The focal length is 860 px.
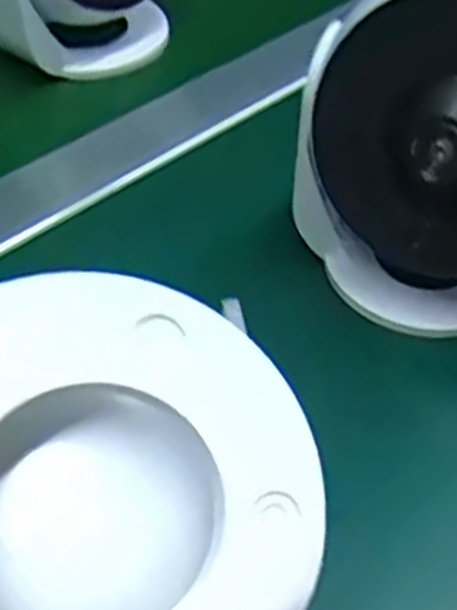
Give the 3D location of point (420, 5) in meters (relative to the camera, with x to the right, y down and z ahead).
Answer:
(0.063, -0.097, 0.279)

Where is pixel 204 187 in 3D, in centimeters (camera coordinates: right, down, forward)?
(-0.9, -4.8, 35.7)

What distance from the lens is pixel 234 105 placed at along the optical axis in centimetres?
52.3

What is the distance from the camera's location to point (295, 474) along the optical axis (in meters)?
0.16

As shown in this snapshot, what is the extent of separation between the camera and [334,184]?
0.31 meters

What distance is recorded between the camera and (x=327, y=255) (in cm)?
35.2

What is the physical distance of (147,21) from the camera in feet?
1.59

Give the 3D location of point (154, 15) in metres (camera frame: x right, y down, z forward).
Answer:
(-0.039, -0.158, 0.487)

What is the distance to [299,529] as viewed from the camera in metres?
0.16

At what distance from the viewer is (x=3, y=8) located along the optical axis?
426 millimetres

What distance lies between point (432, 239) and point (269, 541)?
0.576 feet

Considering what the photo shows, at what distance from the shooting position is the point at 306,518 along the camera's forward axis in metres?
0.16

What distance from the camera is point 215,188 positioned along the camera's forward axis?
358mm
